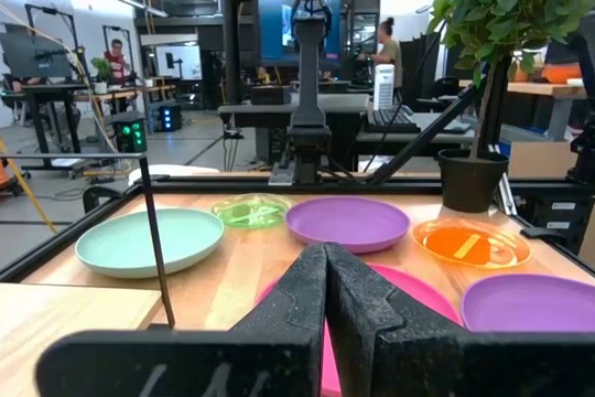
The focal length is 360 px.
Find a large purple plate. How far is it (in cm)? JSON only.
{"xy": [358, 222], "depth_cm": 60.8}
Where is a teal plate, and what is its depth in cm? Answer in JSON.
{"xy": [114, 247], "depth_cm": 51.1}
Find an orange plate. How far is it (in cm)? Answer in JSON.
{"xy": [463, 242], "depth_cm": 53.2}
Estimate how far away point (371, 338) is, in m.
0.06
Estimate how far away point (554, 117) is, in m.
2.28
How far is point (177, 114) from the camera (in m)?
5.37
